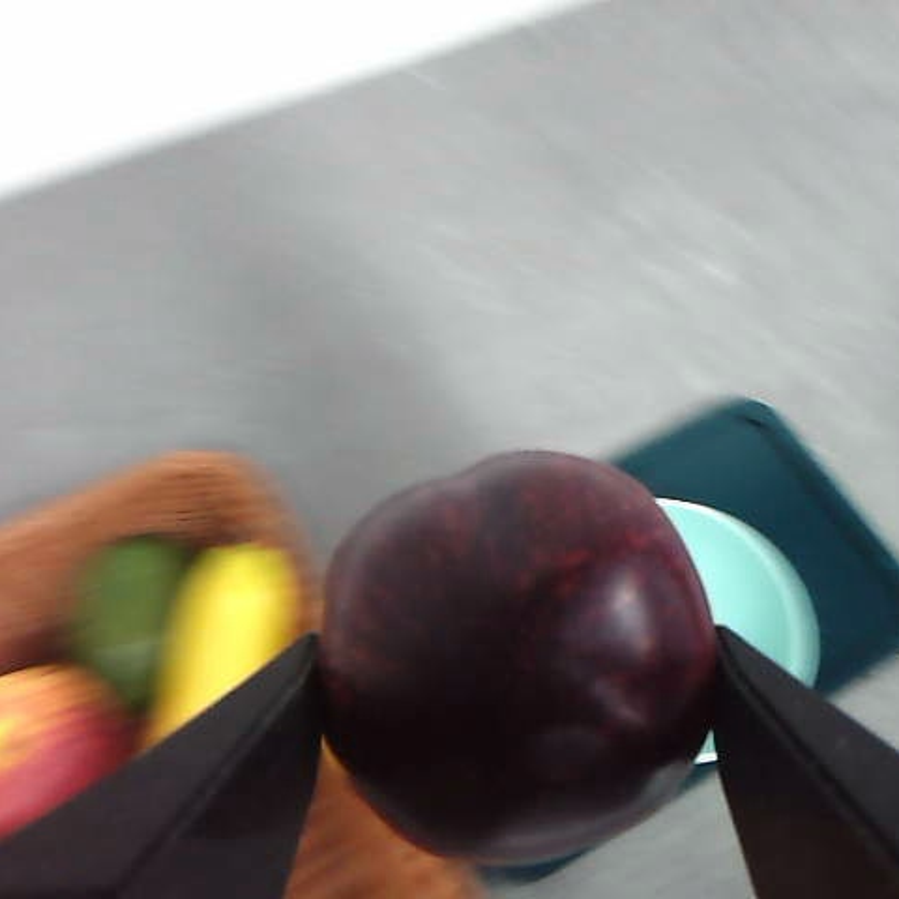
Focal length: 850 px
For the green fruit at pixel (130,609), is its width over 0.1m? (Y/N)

N.

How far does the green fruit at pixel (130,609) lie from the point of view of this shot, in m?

0.367m or so.

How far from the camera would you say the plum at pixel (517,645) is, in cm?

It's about 9.8cm away.

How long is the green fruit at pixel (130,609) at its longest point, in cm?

around 6.4cm

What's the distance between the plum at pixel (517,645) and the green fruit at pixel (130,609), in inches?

Somewhere around 12.6in.

